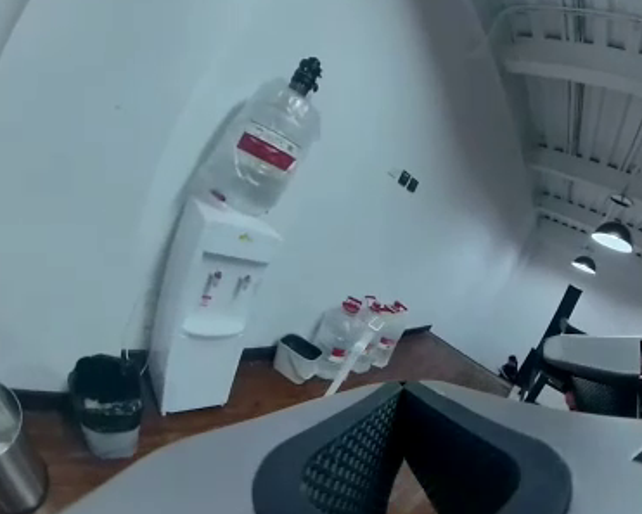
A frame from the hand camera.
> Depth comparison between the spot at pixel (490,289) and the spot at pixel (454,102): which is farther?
The spot at pixel (490,289)
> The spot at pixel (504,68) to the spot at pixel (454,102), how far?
0.78 m
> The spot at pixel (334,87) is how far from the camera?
1.11 m
